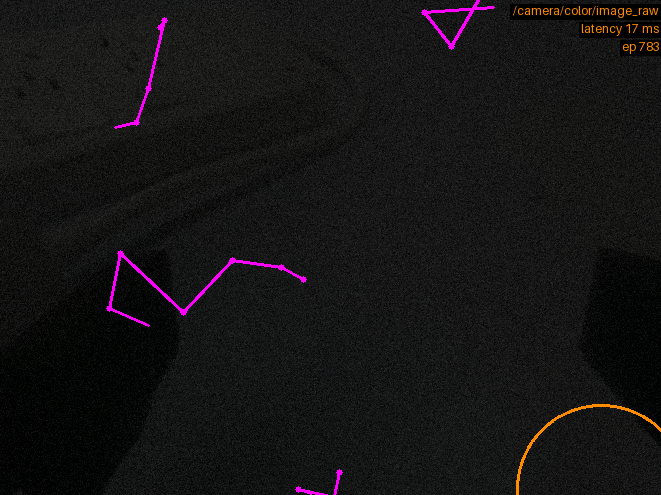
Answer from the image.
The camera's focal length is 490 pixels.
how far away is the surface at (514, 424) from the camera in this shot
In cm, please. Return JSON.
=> {"estimate_cm": 16.1}
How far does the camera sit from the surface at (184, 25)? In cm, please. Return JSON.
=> {"estimate_cm": 24.3}
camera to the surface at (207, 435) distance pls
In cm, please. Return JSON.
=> {"estimate_cm": 14.0}
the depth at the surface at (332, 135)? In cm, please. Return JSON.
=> {"estimate_cm": 23.5}
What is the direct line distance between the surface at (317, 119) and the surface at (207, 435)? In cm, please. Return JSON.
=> {"estimate_cm": 16.4}
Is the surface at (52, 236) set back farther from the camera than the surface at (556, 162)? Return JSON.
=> {"estimate": false}
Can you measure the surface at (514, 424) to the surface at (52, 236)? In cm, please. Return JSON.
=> {"estimate_cm": 15.8}
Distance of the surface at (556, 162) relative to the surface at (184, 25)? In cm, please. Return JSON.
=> {"estimate_cm": 21.1}
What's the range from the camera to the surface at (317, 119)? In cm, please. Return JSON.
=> {"estimate_cm": 24.8}
